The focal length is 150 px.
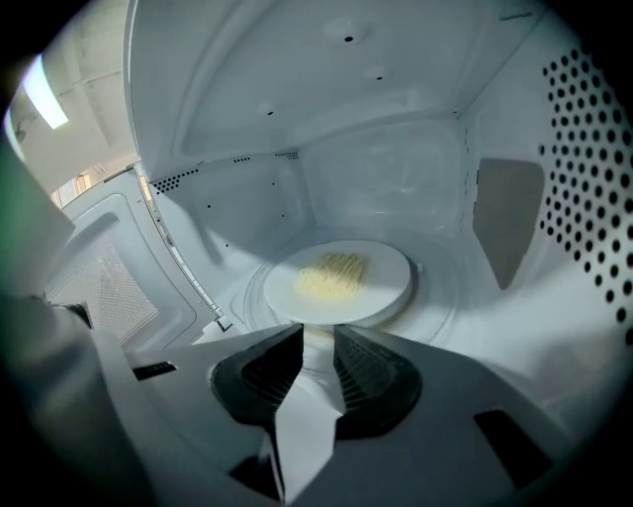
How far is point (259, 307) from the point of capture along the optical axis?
0.149 metres

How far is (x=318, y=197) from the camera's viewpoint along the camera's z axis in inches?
11.91

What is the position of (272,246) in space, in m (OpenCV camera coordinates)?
(-0.080, -0.013, 0.251)

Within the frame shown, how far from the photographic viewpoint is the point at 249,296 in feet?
0.554

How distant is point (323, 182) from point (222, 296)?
268mm

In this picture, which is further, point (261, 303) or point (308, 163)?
point (308, 163)

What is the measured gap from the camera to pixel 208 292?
170 mm

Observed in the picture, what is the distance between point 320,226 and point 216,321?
0.264 metres

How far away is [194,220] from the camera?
148 mm

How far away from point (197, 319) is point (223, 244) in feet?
0.368

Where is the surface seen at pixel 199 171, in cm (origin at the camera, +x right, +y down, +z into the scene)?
(-14.7, -10.1, 14.2)

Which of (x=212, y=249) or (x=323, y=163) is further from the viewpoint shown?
(x=323, y=163)

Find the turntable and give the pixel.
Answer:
[440,302]

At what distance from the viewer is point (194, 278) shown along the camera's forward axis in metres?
0.157

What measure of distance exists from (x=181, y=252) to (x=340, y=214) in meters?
0.270

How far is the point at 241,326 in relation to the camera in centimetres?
13.9

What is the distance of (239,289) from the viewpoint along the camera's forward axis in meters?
0.187

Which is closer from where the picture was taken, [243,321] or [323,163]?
[243,321]
